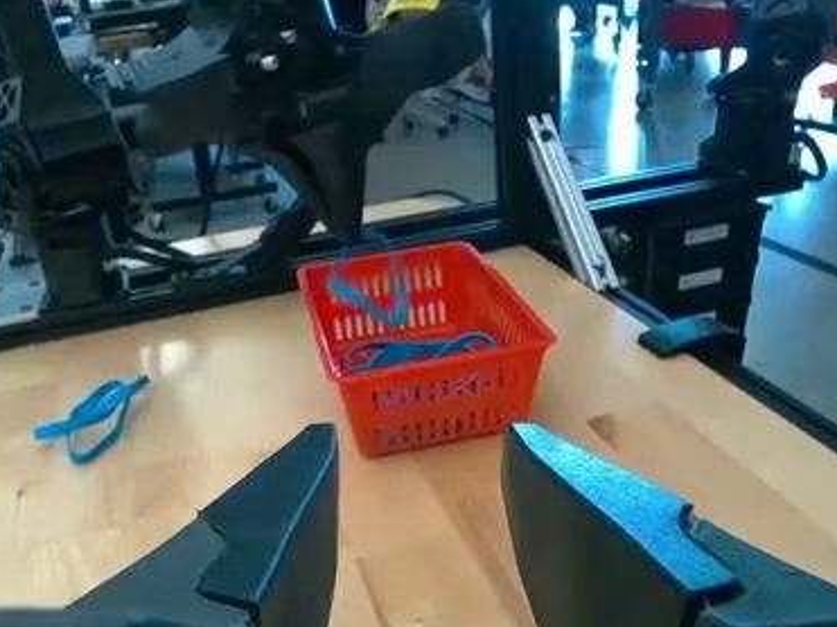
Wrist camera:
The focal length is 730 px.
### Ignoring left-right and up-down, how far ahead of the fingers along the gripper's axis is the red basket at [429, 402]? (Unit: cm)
23.2 centimeters

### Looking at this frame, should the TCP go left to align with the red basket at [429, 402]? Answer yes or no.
no

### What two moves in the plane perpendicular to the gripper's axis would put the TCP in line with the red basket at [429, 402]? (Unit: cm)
2.4 centimeters to the right, 9.6 centimeters down

